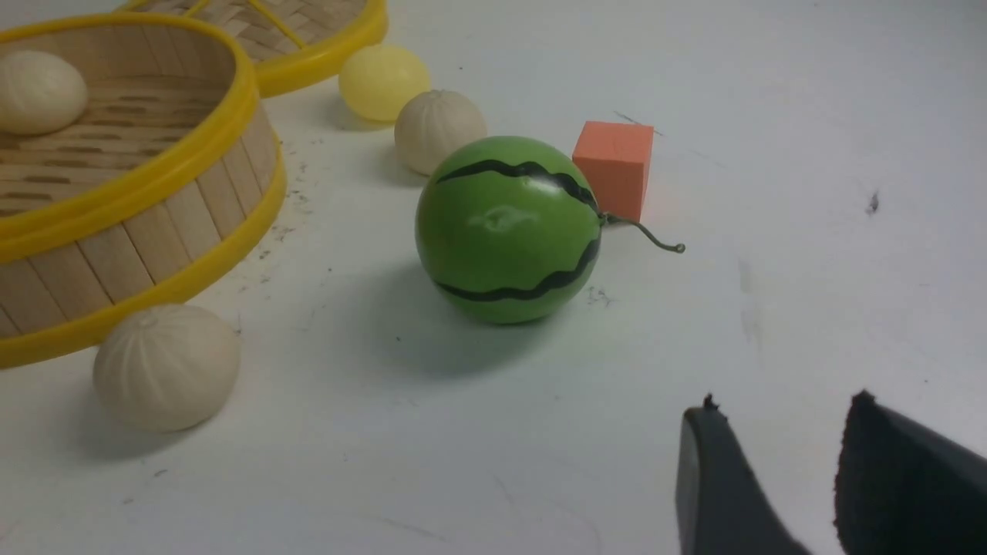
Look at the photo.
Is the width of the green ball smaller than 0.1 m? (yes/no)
yes

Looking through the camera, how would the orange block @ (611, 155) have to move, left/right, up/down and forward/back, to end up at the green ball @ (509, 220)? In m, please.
left 0.047 m, down 0.037 m and back 0.071 m

